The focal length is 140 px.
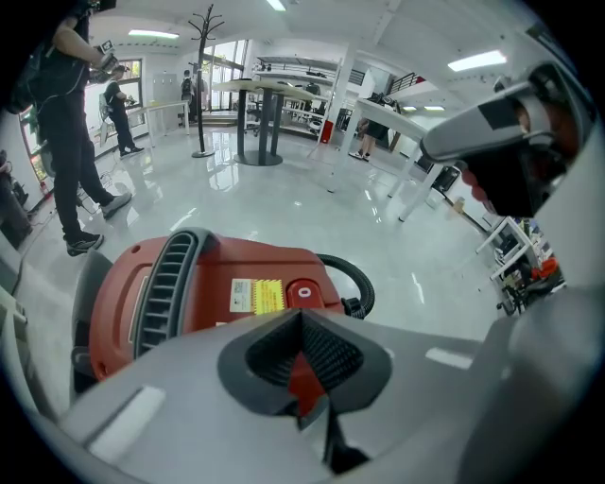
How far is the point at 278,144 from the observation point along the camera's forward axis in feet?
6.72

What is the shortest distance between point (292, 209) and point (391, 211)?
3.236 ft

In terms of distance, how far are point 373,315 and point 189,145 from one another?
114.08 inches

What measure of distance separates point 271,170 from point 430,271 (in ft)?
5.13

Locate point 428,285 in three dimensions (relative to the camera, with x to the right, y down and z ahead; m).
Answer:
(0.823, 0.275, 0.713)

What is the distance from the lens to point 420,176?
3.18 meters

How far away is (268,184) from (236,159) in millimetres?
657

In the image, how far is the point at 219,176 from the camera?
1.05 m

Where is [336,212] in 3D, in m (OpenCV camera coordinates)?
(0.258, -0.220, 0.991)

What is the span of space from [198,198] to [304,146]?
83.00 inches

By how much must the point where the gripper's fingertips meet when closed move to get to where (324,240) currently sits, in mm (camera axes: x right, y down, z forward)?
(129, -67, 668)

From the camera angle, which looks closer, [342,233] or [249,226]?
[249,226]

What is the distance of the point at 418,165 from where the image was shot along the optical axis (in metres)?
3.39

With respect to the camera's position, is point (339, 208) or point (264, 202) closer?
point (264, 202)

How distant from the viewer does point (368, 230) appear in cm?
93.2

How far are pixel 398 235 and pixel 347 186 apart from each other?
0.69 meters

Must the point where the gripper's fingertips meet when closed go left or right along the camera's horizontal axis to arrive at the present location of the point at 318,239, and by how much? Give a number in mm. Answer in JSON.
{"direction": "right", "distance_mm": 92}

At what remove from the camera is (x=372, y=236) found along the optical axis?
894mm

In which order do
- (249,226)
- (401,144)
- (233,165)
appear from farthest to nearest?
(401,144), (233,165), (249,226)

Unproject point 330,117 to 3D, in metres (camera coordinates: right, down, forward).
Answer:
(0.689, -2.828, 2.583)

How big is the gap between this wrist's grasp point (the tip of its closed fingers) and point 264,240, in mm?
620

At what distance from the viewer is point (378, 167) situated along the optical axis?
240.5cm

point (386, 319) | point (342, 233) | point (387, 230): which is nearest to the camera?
point (386, 319)

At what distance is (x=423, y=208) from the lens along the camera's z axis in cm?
158.6

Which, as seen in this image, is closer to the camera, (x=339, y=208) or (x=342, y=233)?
(x=342, y=233)

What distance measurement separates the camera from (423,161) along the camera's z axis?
329.0 cm

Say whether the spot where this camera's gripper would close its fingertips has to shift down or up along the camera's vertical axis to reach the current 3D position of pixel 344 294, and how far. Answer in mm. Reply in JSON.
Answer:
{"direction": "down", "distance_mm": 175}
